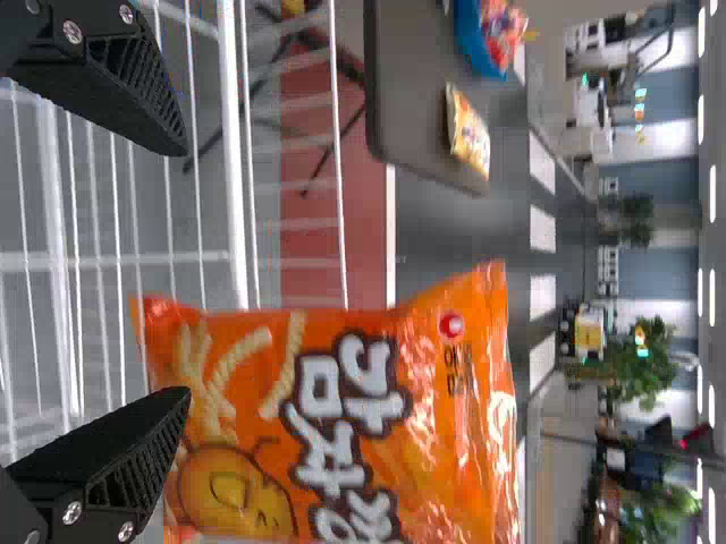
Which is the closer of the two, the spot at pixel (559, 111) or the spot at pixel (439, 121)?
The spot at pixel (439, 121)

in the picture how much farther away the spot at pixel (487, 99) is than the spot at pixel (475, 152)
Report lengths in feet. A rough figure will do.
Roughly 1 foot

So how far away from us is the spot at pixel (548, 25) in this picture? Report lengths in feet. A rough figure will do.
Roughly 6 feet

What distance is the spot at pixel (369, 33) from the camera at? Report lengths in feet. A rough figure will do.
Roughly 3 feet

